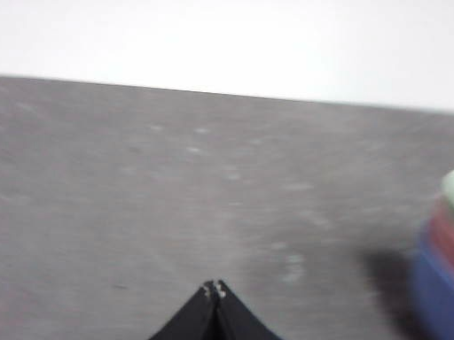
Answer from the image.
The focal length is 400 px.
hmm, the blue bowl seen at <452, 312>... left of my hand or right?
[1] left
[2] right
2
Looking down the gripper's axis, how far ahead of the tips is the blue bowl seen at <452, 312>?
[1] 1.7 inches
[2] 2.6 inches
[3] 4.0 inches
3
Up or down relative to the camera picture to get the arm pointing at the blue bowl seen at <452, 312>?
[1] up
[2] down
2
